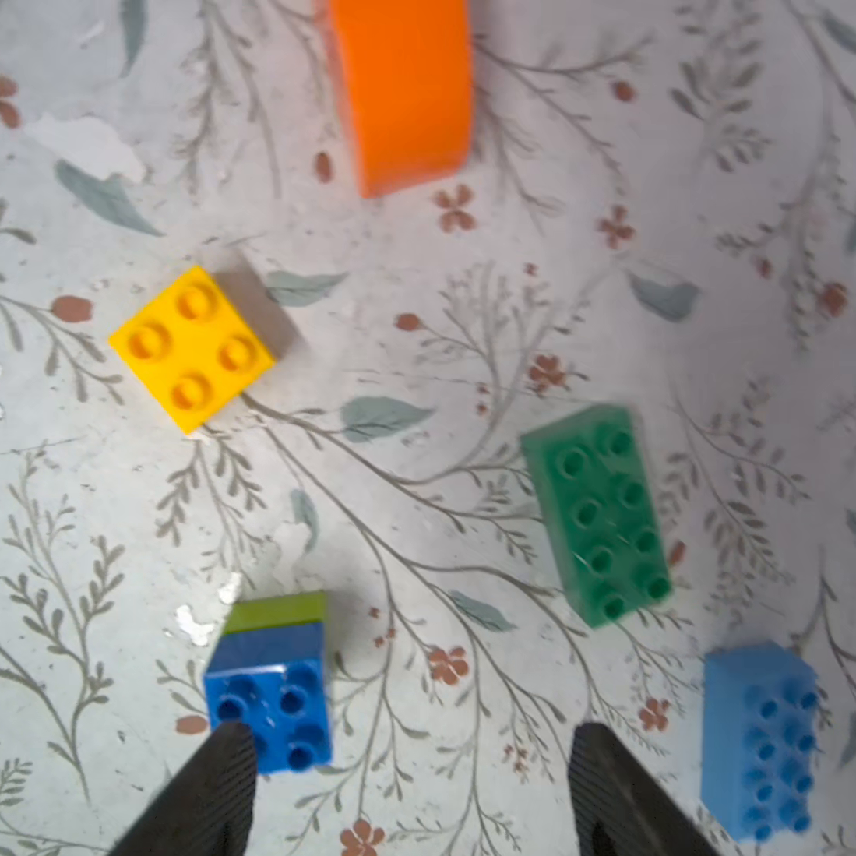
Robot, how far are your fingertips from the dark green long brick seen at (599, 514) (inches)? approx. 3.9 in
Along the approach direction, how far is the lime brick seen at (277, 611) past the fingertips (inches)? approx. 2.7 in
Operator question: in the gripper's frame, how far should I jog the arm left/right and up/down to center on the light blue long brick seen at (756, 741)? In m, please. 0.126 m to the right; 0.085 m down
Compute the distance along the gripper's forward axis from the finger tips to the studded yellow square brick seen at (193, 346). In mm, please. approx. 80 mm
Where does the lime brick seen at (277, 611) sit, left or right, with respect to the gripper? left
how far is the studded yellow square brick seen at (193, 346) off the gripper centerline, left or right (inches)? 2.4 in to the left
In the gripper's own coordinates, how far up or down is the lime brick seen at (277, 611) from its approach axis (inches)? 1.2 in down
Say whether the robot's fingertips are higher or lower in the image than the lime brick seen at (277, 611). lower
